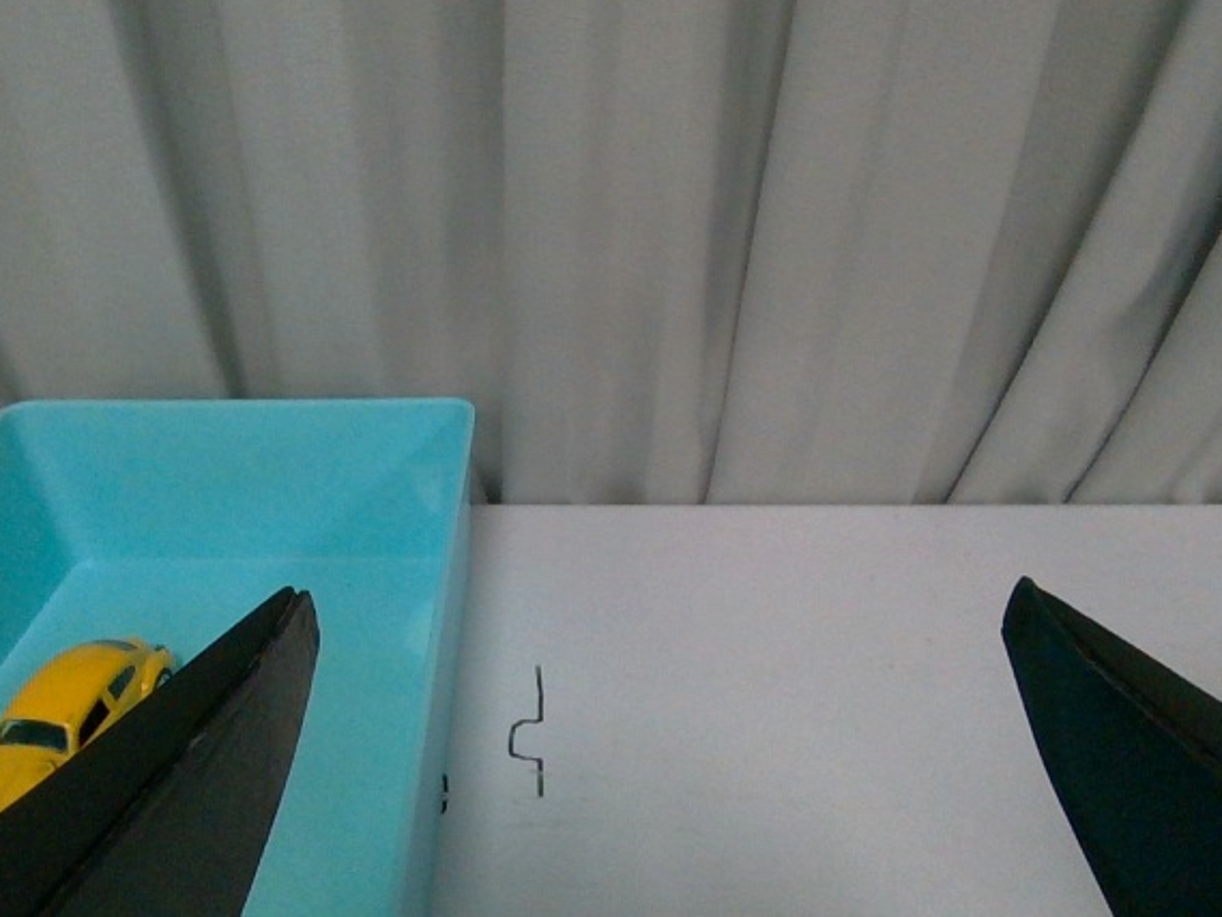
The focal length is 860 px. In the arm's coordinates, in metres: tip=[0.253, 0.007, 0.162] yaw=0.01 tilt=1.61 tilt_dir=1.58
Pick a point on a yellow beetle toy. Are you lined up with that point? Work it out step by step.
Yellow beetle toy: at (61, 711)
Going straight down, the gripper lands: below the image
Error right in the image ≈ -0.209 m
Error up in the image ≈ 0.171 m
Image right, in the arm's axes = (cos(yaw), sin(yaw)) = (cos(0.01), sin(0.01)) = (1.000, 0.010)
Image up, in the arm's axes = (-sin(yaw), cos(yaw)) = (-0.010, 1.000)
Move = error right * image right + error up * image up = -0.209 * (1.000, 0.010) + 0.171 * (-0.010, 1.000) = (-0.211, 0.169) m
Goal = tip + move = (0.253, 0.007) + (-0.211, 0.169) = (0.042, 0.176) m
Length of the move = sqrt((-0.211)^2 + 0.169^2) = 0.270 m
Lined up (within 0.02 m)? 0.270 >= 0.02, so no
